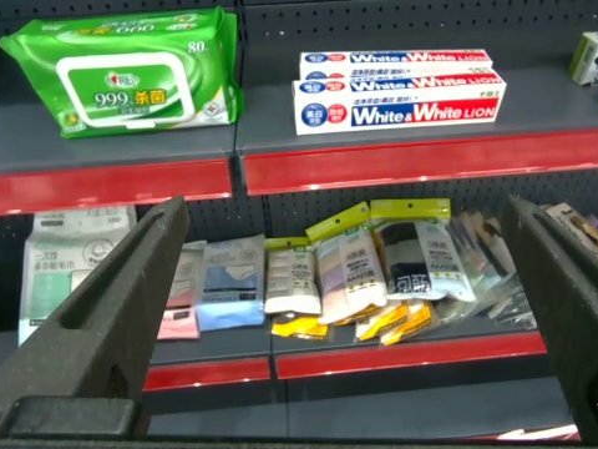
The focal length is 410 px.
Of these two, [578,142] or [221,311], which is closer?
[578,142]

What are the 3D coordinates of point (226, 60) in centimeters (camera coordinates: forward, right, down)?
(40.5, -7.1, -15.9)

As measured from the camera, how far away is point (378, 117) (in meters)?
0.41

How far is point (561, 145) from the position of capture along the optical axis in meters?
0.42

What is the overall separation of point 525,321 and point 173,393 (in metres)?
0.80

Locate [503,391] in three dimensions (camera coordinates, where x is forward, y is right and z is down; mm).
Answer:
(1019, 510, 415)

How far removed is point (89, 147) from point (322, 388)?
0.82m

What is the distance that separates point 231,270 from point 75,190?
0.40m

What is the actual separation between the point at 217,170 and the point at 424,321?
0.44 meters

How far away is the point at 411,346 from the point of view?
0.70 meters

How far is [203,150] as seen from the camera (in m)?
0.41

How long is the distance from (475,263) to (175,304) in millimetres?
551

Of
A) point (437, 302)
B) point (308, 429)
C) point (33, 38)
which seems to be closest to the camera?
point (33, 38)

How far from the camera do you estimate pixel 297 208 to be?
2.732 feet

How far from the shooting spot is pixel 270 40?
622mm

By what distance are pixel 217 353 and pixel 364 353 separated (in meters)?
0.25

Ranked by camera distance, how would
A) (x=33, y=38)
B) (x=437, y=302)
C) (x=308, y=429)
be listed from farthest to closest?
(x=308, y=429)
(x=437, y=302)
(x=33, y=38)

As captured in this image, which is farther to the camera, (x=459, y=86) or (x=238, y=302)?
(x=238, y=302)

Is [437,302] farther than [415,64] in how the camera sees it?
Yes

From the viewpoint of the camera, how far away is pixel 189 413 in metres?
1.01

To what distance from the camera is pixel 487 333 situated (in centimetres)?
70.6

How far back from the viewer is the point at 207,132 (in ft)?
1.44

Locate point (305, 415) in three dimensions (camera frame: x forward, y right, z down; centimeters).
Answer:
(99.6, 1.6, 46.0)
